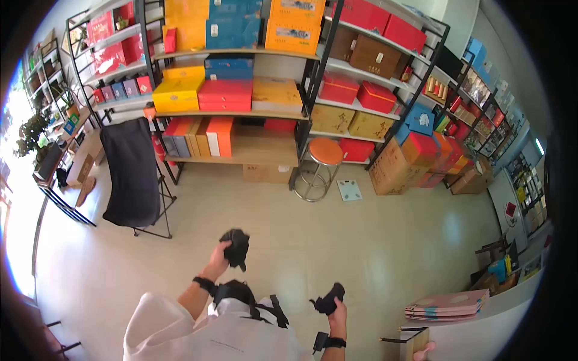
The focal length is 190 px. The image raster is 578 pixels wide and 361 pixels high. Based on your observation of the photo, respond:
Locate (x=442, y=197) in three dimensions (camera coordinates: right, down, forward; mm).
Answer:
(1985, 224, 1530)

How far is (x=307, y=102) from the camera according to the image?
4.332ft

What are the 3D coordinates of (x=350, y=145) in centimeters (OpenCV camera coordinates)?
(74.9, -34.0, 174.6)

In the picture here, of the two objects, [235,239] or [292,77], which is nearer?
[235,239]

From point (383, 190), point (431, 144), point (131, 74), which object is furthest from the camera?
point (383, 190)

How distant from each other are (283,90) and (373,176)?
1353 mm

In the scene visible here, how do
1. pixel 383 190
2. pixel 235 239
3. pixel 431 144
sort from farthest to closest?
pixel 383 190, pixel 431 144, pixel 235 239

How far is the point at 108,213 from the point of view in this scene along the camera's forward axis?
3.292 feet

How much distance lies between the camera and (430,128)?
132.0 centimetres

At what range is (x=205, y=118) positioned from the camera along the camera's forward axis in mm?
1274

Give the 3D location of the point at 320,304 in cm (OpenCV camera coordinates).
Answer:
(15.7, 45.3, 53.9)

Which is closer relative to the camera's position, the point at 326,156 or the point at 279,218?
the point at 326,156

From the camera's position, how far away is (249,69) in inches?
43.46

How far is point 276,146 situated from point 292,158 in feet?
0.591

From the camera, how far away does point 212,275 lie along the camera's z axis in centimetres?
47.1

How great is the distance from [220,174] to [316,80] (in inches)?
43.74

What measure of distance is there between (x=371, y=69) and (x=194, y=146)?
4.799ft

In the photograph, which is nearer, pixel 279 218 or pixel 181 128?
pixel 181 128

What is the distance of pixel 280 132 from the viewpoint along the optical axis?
5.182ft

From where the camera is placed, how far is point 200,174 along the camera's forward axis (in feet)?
5.325

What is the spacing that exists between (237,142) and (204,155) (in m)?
0.316

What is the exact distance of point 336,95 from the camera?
128.1 centimetres

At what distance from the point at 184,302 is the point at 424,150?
1917 mm
